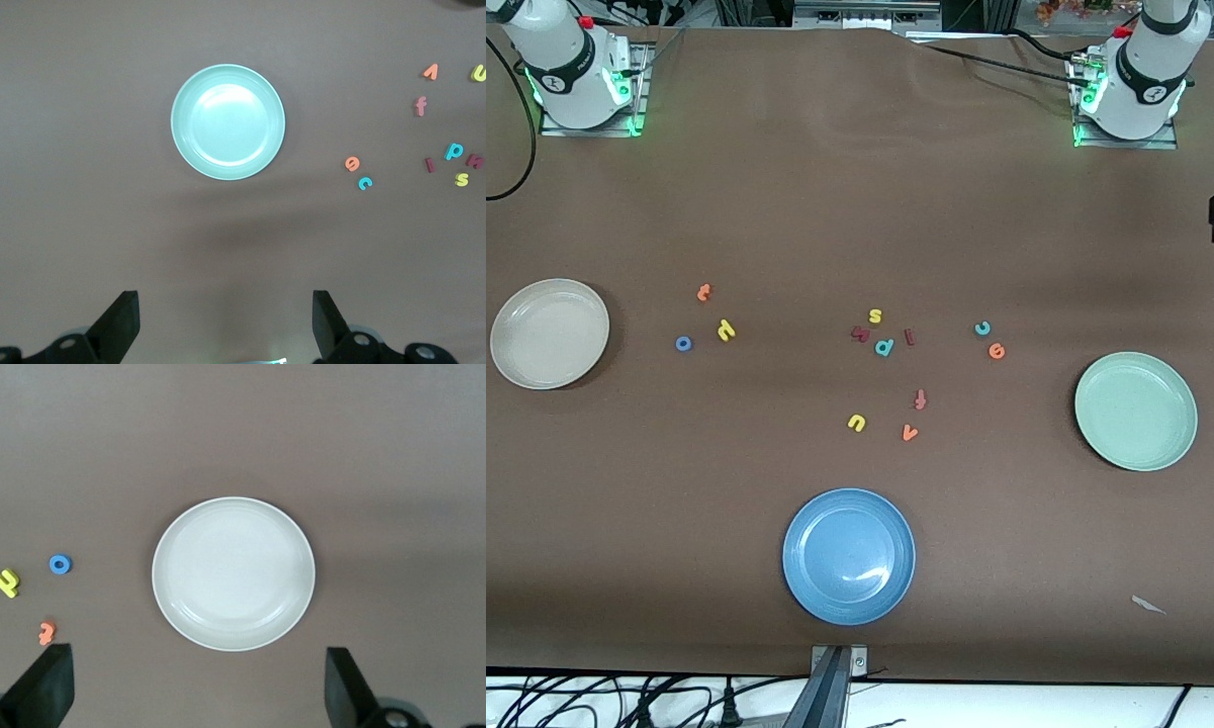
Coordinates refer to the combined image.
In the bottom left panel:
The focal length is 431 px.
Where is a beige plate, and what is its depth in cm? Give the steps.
Position in the image: (234, 575)
Edge pixels: (151, 566), (314, 581)
Size in the image = sqrt((314 - 151)^2 + (581 - 566)^2) = 164 px
Real size: about 19.9 cm
Distance from the camera = focal length * real size / size in the image = 431 * 19.9 / 164 = 52.3 cm
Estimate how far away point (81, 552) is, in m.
0.54
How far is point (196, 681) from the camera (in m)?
0.57
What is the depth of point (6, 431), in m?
0.52
